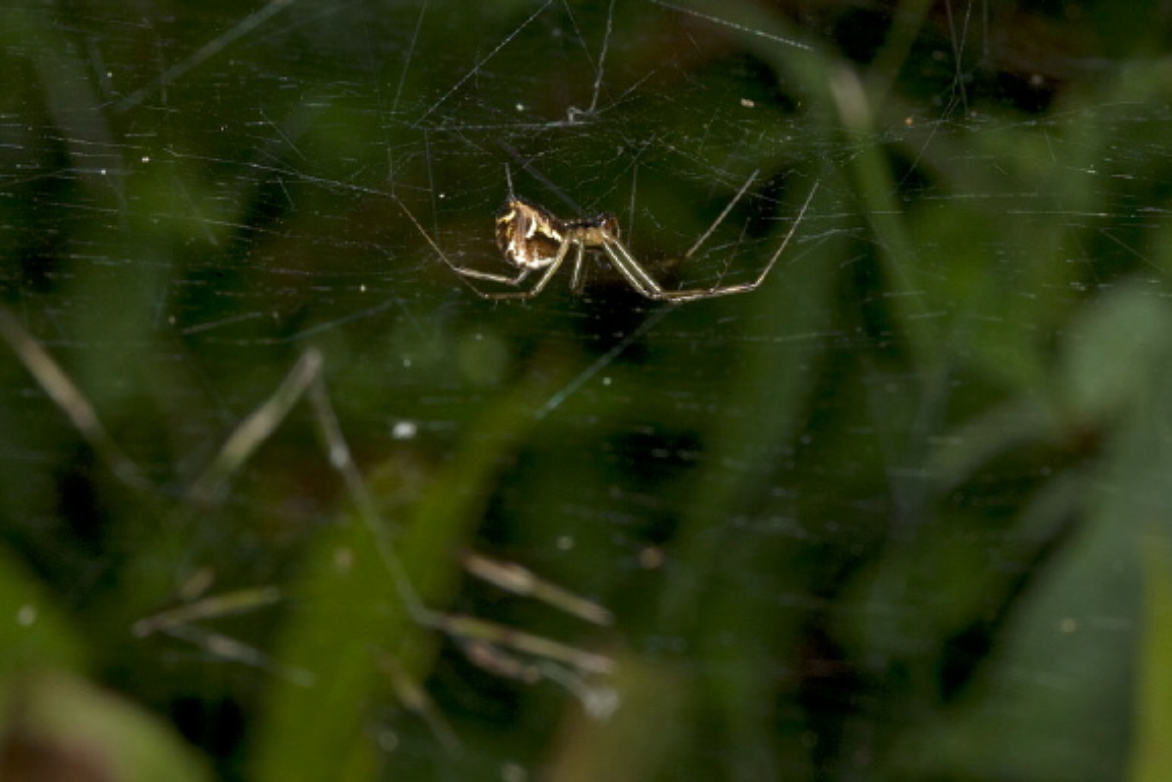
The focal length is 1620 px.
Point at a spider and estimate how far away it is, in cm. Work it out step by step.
Position in the image: (588, 234)
Edge pixels: (425, 238), (778, 254)
Apparent span = √((778 - 425)² + (254 - 238)²) = 353 px
True span ≈ 1.5 cm
Distance = focal length × true span / apparent span = 1620 × 1.5 / 353 = 6.9 cm
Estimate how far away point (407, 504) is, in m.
0.081
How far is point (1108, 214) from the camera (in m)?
0.070
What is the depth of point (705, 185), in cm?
6.8
